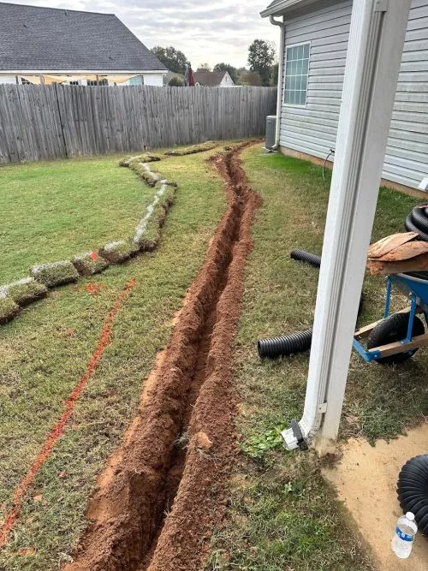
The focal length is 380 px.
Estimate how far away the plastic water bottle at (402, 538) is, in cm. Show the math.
Edges: (411, 512), (398, 558)
Actual size ≈ 24.0 cm
Apparent size = sqrt((411 - 398)^2 + (558 - 512)^2) = 48 px
Depth = focal length * actual size / apparent size = 380 * 24.0 / 48 = 190.0 cm
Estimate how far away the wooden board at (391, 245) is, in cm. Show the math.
Edges: (368, 258), (414, 232)
Actual size ≈ 38.6 cm
Apparent size = sqrt((414 - 368)^2 + (258 - 232)^2) = 53 px
Depth = focal length * actual size / apparent size = 380 * 38.6 / 53 = 276.8 cm
